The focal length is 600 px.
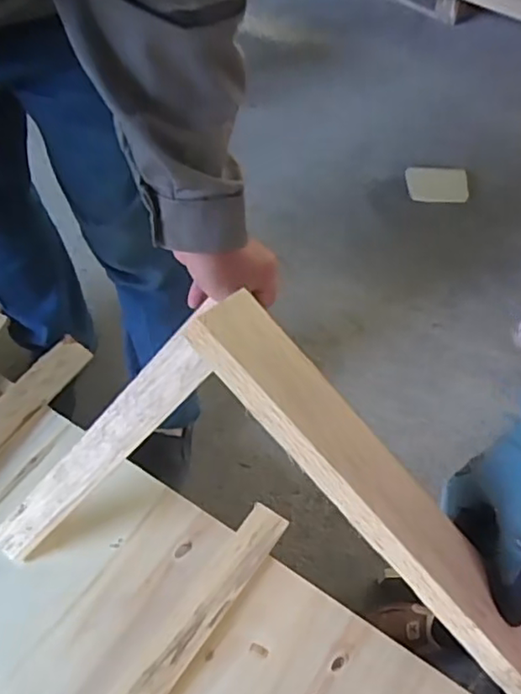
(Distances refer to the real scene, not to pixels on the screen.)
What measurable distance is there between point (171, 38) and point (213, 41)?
32 millimetres

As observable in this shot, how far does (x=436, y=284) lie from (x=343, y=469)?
1172 mm

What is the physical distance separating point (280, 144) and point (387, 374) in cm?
69.5

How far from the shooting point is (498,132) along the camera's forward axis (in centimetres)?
163.5

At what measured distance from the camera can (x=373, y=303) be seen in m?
1.35

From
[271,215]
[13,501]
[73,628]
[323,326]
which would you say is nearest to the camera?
[73,628]

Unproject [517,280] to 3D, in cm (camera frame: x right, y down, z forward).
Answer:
(57.1, -12.5, 138.9)

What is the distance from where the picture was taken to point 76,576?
87.3cm

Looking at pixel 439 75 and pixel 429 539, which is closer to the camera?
pixel 429 539

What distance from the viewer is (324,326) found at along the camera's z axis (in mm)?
1295

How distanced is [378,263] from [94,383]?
689 millimetres

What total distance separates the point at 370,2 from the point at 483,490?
1.92 m

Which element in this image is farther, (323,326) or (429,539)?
(323,326)

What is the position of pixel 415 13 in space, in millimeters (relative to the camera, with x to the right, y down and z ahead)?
(440, -902, 1910)

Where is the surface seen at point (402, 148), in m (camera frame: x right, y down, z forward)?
(0.365, -0.477, 1.659)

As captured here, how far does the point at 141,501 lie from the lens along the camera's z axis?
945mm

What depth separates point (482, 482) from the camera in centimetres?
34.5

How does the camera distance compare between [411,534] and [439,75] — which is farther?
[439,75]

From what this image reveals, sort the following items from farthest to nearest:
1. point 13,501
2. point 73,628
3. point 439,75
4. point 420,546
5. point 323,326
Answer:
point 439,75, point 323,326, point 13,501, point 73,628, point 420,546

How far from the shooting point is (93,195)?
0.77 meters

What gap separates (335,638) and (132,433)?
1.380 feet

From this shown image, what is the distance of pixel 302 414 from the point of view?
0.979 ft

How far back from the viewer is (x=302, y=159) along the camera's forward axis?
5.237 feet
